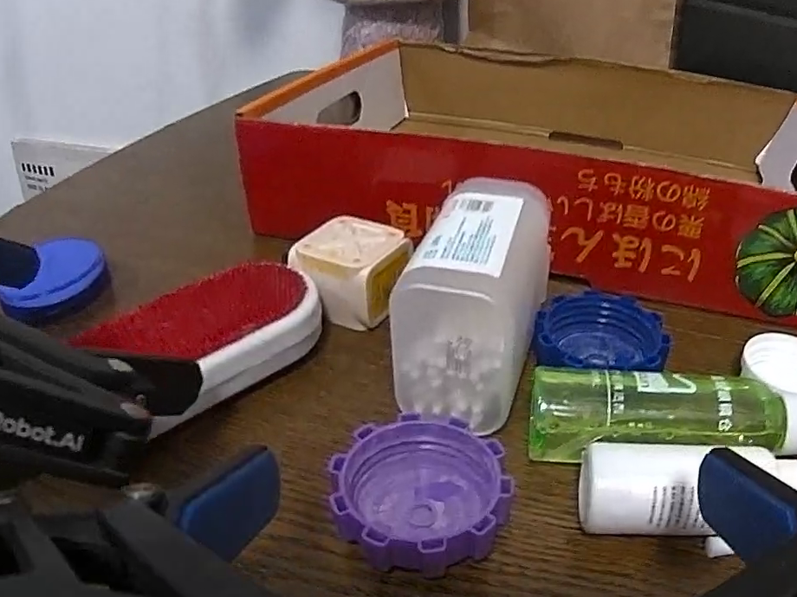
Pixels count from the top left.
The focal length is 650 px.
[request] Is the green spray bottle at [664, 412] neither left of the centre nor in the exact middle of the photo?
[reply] yes
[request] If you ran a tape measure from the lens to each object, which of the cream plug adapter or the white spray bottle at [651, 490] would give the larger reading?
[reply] the cream plug adapter
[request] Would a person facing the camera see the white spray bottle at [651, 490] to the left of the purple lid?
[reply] yes
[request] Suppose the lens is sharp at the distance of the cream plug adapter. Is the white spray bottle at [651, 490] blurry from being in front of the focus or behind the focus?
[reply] in front of the focus
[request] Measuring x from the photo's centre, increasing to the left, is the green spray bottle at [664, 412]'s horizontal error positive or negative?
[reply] negative
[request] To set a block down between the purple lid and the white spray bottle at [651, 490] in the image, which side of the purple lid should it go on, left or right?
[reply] right
